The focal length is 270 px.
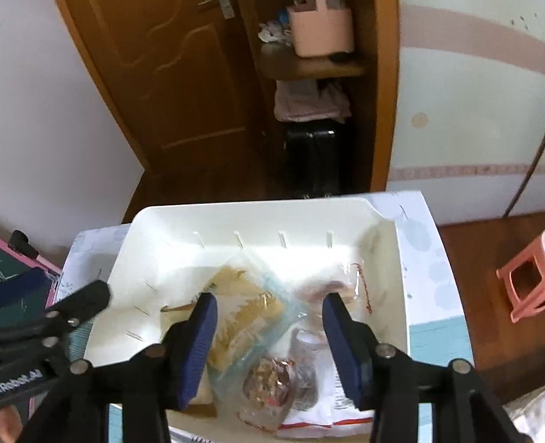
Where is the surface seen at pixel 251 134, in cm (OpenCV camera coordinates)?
(-11.6, -48.3, 144.1)

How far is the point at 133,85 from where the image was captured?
115.7 centimetres

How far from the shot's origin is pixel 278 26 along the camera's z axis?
878 mm

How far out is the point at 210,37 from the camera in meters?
0.998

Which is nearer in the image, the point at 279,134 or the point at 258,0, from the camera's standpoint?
the point at 258,0

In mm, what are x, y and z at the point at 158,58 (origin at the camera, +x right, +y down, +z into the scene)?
(-552, -805, 1055)

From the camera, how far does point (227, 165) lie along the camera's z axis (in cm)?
154.7

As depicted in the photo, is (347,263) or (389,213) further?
(389,213)

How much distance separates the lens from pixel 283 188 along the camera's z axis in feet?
4.457

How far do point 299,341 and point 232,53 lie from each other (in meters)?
1.239

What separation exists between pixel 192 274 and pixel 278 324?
151 millimetres

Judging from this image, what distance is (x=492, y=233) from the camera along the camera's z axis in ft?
3.175

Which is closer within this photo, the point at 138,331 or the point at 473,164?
the point at 138,331

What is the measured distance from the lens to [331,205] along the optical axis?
0.281 meters

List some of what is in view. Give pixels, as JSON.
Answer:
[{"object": "pink stool", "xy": [540, 274]}]

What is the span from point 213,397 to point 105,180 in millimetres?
1349

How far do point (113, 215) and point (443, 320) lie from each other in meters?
1.496

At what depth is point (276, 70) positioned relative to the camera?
67.3 cm
